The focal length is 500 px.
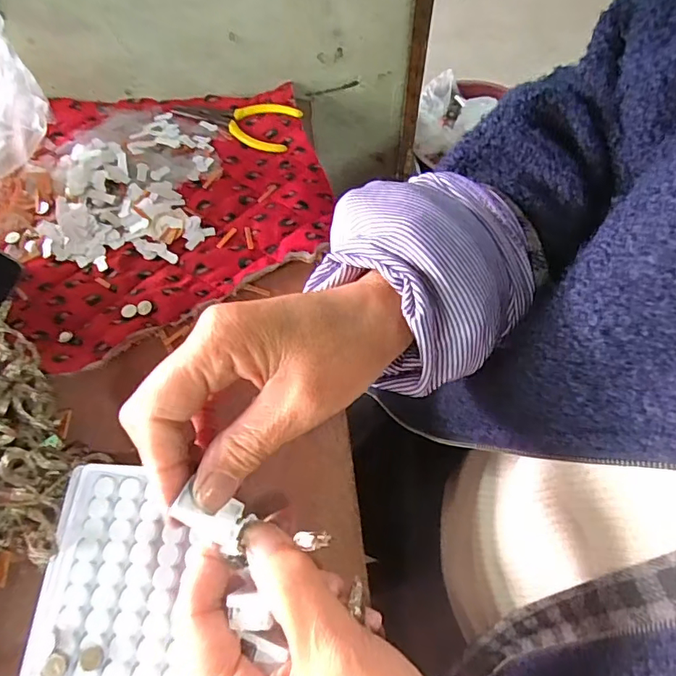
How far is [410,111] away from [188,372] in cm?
109.8

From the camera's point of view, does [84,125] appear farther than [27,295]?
Yes

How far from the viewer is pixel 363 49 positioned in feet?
1.572

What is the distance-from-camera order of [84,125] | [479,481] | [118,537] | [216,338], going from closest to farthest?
[216,338], [118,537], [479,481], [84,125]

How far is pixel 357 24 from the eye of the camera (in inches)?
17.98

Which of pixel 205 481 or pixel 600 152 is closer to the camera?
pixel 205 481

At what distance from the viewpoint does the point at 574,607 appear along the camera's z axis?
25.5 centimetres

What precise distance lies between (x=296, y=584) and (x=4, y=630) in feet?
0.750

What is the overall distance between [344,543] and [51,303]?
288 mm

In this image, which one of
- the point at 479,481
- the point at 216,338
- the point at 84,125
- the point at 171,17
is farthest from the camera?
the point at 84,125

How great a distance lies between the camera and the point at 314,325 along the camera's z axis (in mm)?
214

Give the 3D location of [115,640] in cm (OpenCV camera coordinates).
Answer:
(-11.9, 16.2, 27.1)

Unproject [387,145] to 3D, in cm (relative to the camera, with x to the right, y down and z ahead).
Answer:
(5.7, -22.3, 57.7)

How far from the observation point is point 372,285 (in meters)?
0.238

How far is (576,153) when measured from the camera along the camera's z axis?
28.1cm

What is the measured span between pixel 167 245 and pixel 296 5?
0.787 feet

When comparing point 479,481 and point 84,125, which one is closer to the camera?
point 479,481

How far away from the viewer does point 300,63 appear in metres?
0.482

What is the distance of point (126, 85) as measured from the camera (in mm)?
482

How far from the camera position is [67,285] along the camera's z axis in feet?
1.315

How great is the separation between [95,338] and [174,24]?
28.3 centimetres

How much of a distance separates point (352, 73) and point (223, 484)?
0.440 metres

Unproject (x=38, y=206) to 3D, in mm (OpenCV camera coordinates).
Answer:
(-261, -114, 436)
